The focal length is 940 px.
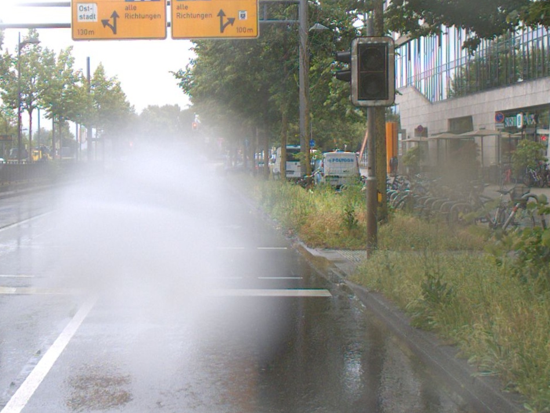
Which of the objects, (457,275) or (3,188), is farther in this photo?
(3,188)

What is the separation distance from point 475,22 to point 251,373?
1781 cm

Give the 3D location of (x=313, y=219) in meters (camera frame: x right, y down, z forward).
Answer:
(0.70, 0.23, 17.22)

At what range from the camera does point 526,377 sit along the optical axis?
237 inches

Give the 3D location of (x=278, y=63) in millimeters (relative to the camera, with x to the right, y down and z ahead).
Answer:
(131, -5447, 37329)

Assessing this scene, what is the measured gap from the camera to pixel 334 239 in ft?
53.5

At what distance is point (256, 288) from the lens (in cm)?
1087

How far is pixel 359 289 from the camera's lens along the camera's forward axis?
11.2 metres

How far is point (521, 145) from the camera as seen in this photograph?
43.7 meters

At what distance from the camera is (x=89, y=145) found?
71079 millimetres

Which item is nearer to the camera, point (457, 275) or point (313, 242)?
point (457, 275)

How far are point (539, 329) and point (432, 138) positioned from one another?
199ft

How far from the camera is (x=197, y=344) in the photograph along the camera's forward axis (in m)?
32.2

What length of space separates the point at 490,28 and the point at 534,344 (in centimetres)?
1174

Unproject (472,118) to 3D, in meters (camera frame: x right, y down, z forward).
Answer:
(11.71, -5.01, 56.20)

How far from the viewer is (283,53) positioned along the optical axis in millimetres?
37520

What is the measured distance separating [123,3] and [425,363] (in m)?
25.1

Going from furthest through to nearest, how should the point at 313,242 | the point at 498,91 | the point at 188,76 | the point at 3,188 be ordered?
the point at 498,91 → the point at 188,76 → the point at 3,188 → the point at 313,242

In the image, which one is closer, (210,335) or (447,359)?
(447,359)

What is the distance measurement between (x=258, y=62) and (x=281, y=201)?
15672 mm

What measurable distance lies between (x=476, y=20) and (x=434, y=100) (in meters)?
48.2

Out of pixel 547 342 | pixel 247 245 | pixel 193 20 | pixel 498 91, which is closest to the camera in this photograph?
pixel 547 342

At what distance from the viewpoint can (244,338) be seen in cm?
3237
